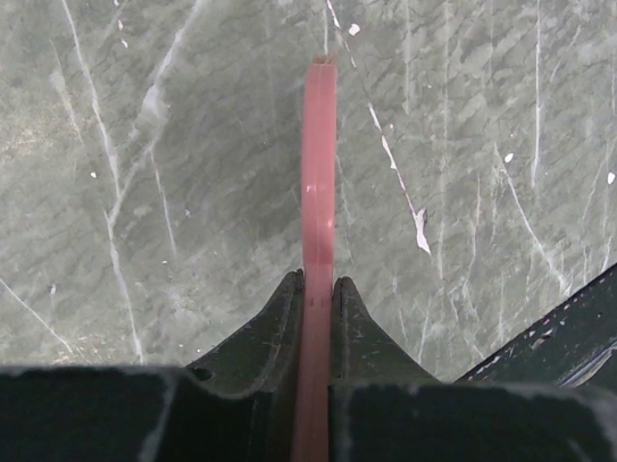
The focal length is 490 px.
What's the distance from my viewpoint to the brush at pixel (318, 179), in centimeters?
Estimated at 14.3 cm.

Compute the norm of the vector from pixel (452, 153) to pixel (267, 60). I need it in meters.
Looks like 0.136 m.

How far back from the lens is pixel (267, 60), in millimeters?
I'd say 272 mm.

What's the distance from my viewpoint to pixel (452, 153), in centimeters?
32.2 cm, roughly.

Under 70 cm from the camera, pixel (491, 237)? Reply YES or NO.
YES

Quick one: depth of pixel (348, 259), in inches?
Roughly 12.3 in.

